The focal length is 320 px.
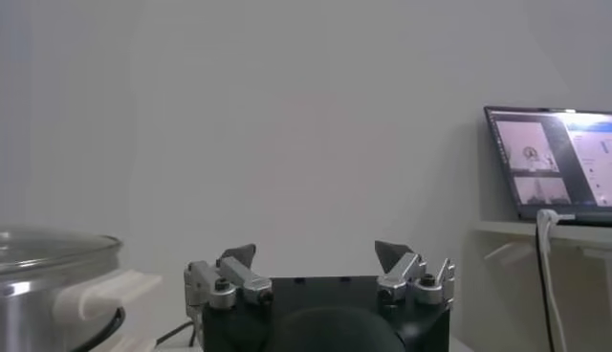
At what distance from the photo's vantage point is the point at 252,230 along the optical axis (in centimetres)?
59.9

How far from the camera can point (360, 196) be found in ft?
2.073

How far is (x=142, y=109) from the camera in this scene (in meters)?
0.590

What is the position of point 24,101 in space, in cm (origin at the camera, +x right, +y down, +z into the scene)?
(-51.7, -14.5, 56.8)

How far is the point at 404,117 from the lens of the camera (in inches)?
25.84

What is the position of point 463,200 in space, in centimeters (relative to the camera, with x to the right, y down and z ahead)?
(32.8, 4.0, 66.2)

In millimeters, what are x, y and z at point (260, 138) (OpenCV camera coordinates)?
(-92, -84, 611)

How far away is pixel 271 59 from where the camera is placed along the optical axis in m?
0.626

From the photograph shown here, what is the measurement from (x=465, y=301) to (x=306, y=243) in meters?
0.354

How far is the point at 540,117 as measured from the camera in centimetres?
67.4

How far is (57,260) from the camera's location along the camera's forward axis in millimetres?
222

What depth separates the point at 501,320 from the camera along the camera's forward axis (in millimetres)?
637

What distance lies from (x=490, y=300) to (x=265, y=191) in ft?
1.694

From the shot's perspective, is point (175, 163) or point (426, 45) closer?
point (175, 163)

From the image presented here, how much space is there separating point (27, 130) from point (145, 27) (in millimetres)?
286

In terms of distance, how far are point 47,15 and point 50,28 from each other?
25 mm

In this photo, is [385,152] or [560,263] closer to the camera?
[560,263]

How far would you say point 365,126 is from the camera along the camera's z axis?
643 millimetres

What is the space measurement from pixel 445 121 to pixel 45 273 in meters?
0.683

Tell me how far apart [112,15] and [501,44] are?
819 millimetres

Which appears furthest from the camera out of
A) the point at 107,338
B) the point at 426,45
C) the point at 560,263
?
the point at 426,45

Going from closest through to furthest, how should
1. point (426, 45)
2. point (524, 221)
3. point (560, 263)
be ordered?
point (560, 263), point (524, 221), point (426, 45)
